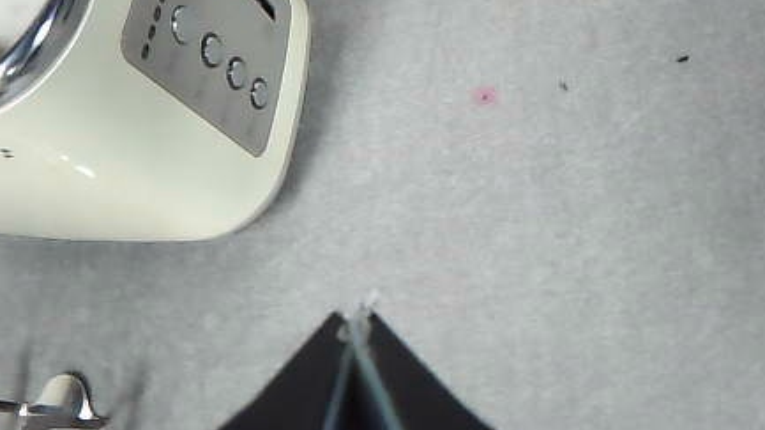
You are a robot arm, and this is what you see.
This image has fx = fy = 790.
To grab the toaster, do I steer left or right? left
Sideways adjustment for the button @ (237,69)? 2.1 inches to the left
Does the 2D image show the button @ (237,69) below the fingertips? no
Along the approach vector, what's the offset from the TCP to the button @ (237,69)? roughly 8.2 inches
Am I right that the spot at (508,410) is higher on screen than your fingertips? no
